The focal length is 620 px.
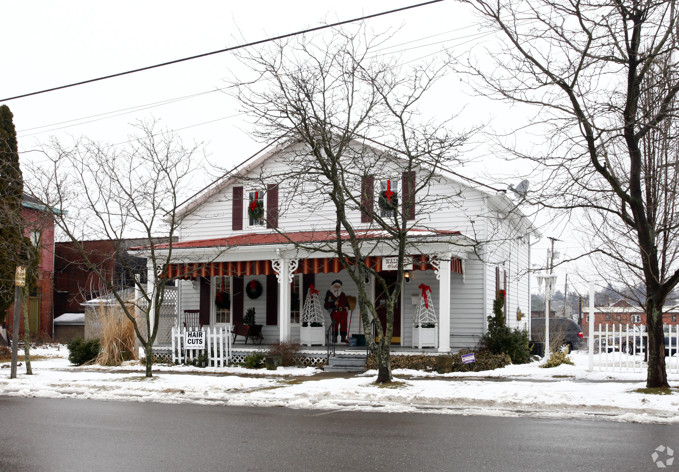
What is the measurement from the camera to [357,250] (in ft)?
39.3

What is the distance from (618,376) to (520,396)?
4.89 meters

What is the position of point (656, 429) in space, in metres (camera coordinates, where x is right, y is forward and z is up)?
(3.81, 7.50, -2.32)

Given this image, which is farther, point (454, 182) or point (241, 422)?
point (454, 182)

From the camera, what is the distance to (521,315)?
2130 centimetres

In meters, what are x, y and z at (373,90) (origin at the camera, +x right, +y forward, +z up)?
(0.65, 12.05, 2.80)

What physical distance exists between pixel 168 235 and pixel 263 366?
568 centimetres

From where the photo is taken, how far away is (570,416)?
8.57m

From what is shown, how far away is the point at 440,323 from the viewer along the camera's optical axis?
49.4 ft

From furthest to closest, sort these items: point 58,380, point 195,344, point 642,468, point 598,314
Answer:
point 598,314 → point 195,344 → point 58,380 → point 642,468

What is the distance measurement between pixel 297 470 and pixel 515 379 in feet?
29.0

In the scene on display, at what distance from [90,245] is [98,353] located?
16.5 meters

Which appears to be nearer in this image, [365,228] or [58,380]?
[58,380]

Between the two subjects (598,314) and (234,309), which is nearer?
(234,309)

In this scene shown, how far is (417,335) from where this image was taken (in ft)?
54.5

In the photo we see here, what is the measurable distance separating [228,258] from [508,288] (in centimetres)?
934

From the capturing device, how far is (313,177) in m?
14.2

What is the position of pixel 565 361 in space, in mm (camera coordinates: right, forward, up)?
(6089, 16828, -3373)

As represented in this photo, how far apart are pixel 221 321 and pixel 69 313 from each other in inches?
613

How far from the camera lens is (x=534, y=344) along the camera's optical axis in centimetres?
2045

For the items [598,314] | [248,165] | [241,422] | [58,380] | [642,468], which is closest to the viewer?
[642,468]

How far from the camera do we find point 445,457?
6.07 meters

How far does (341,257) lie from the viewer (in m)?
11.9
